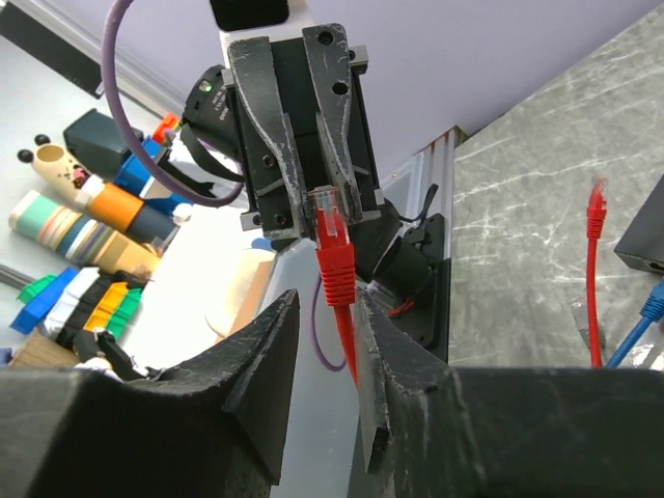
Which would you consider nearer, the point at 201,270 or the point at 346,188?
the point at 346,188

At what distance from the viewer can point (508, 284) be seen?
403 millimetres

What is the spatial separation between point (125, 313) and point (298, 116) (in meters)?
2.187

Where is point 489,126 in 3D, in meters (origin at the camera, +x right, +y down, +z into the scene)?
(0.218, -0.176, 0.592)

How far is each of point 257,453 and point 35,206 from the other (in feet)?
8.902

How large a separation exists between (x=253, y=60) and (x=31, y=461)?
0.198 metres

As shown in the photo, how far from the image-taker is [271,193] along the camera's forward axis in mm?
207

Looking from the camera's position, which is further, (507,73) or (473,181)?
(507,73)

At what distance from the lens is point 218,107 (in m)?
0.282

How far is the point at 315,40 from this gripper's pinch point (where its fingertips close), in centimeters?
12.9

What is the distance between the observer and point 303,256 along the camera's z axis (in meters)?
0.892

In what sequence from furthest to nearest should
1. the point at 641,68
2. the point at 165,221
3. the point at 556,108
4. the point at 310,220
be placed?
1. the point at 165,221
2. the point at 556,108
3. the point at 641,68
4. the point at 310,220

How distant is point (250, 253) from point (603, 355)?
4.576 feet

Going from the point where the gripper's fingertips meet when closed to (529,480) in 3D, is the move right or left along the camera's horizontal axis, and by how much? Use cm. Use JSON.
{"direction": "right", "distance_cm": 1.9}

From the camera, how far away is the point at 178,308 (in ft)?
6.884

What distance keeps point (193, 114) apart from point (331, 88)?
13.8cm

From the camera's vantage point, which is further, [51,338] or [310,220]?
[51,338]

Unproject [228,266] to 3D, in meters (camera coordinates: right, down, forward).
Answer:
(-0.433, 0.076, 1.594)

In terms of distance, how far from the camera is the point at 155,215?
2.577 m

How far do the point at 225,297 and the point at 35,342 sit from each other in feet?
3.605

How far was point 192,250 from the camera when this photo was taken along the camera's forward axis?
2351 millimetres

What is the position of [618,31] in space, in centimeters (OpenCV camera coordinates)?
(35.8, -27.6, 51.8)

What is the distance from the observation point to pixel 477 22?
544 millimetres

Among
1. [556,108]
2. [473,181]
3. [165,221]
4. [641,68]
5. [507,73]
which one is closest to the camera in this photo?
[641,68]

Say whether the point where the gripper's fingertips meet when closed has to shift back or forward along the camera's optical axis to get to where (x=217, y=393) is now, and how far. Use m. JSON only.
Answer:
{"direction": "back", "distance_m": 0.093}

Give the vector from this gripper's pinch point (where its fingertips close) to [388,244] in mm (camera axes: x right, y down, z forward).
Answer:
(58, -21, 296)

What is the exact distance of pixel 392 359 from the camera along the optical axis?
8.3 centimetres
